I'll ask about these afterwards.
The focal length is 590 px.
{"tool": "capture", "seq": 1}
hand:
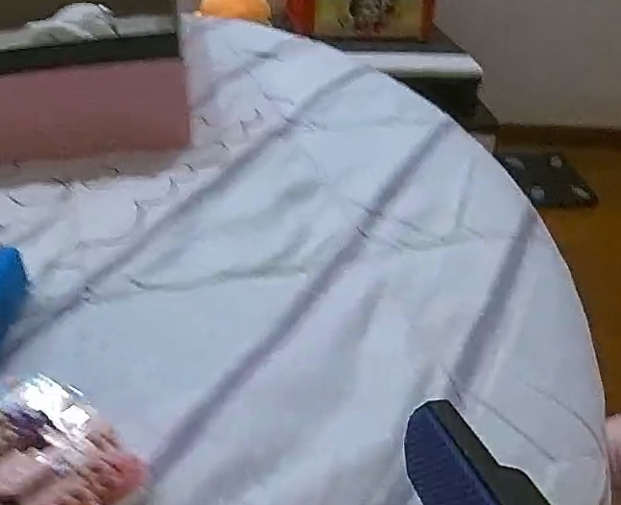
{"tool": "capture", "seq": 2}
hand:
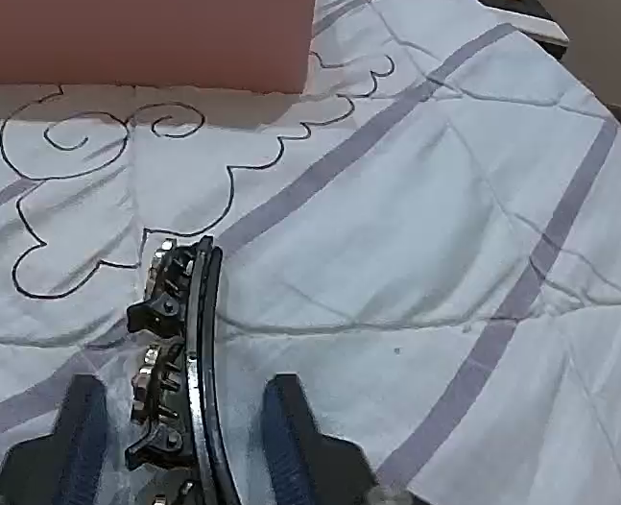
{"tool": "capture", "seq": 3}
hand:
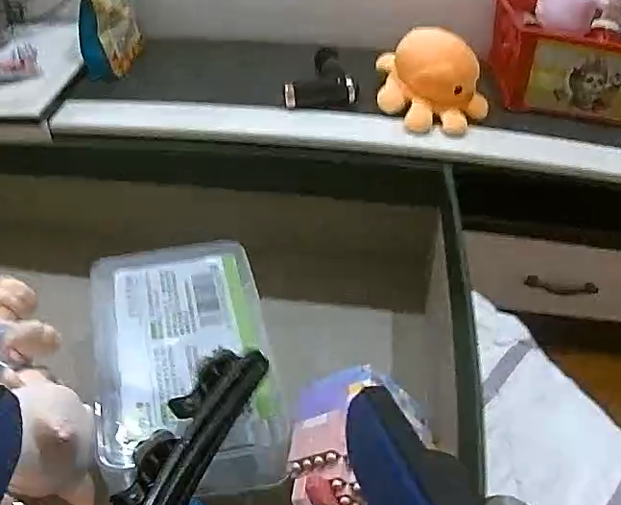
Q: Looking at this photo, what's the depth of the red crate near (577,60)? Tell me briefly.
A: Roughly 935 mm.
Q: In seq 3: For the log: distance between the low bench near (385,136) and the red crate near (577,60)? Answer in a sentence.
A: It comes to 396 mm.
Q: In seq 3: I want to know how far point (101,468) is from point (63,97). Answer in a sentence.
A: My estimate is 976 mm.
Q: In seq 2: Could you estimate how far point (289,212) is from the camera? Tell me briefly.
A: Depth: 159 mm.
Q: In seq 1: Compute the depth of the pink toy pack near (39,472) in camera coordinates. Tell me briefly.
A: 118 mm, roughly.
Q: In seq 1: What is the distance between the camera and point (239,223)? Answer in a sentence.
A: Point (239,223) sits about 230 mm away.
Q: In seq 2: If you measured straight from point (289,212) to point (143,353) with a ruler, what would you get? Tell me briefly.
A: Roughly 57 mm.
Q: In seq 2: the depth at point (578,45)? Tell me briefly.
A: Looks like 1477 mm.
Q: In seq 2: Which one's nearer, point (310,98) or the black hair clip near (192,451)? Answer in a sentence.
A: The black hair clip near (192,451) sits closer.
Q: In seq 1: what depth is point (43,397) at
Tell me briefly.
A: Maybe 137 mm.
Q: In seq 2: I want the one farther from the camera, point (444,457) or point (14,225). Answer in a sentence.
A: Point (14,225) is farther.
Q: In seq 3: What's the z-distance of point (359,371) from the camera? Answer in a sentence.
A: It's about 167 mm away.
